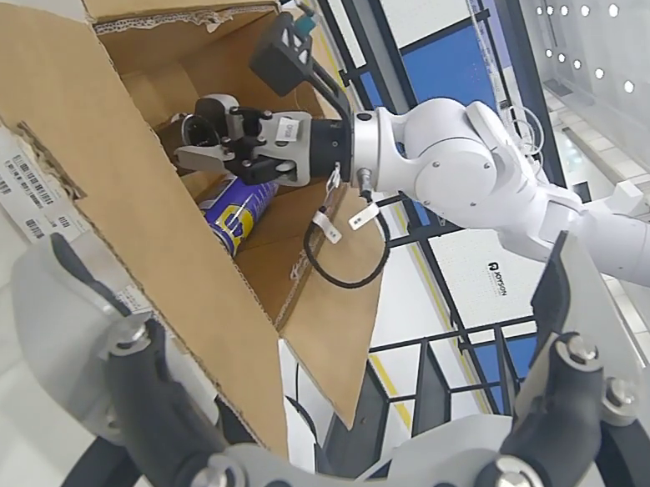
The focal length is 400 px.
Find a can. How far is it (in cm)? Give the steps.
Location: (233, 211)
Edge pixels: (215, 193), (256, 221)
Apparent size = √((256 − 215)² + (221 − 193)²) = 50 px
True size ≈ 5.3 cm
Distance from the camera = focal length × true size / apparent size = 400 × 5.3 / 50 = 42.4 cm
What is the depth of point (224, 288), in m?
0.235
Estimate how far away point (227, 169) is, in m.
0.348
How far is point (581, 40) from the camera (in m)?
5.710
